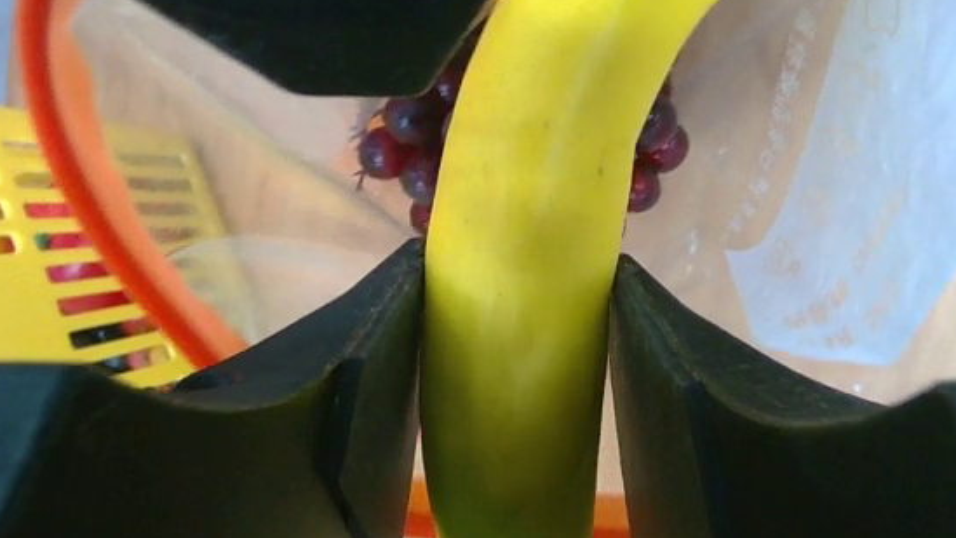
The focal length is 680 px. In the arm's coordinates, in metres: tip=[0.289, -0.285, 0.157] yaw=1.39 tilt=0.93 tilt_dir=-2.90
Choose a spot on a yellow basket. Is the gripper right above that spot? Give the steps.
Yellow basket: pixel (40, 300)
Spot straight below the gripper: (688, 212)
Error right in the image ~ -0.227 m
Error up in the image ~ -0.042 m
Image right, in the arm's axes = (cos(yaw), sin(yaw)) = (cos(1.39), sin(1.39)) = (0.180, 0.984)
Image up, in the arm's axes = (-sin(yaw), cos(yaw)) = (-0.984, 0.180)
Move = error right * image right + error up * image up = -0.227 * (0.180, 0.984) + (-0.042) * (-0.984, 0.180) = (0.000, -0.231) m
New position = tip + move = (0.289, -0.285) + (0.000, -0.231) = (0.289, -0.516) m
Distance to move = sqrt(0.000**2 + (-0.231)**2) = 0.231 m
Lined up (within 0.02 m)? 0.231 >= 0.02, so no
